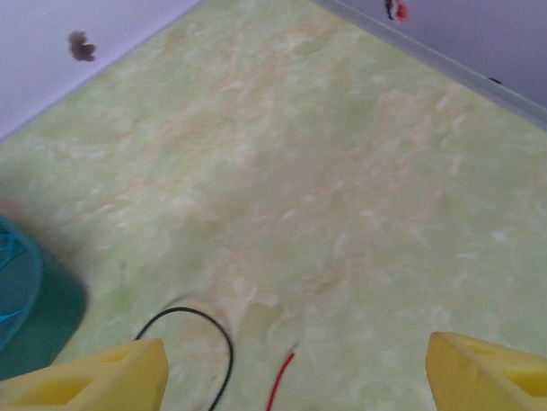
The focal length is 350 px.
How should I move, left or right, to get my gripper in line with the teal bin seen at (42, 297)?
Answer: left
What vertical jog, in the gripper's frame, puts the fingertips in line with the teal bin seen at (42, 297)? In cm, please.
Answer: 9.2 down
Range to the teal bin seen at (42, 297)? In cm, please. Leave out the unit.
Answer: 26.1
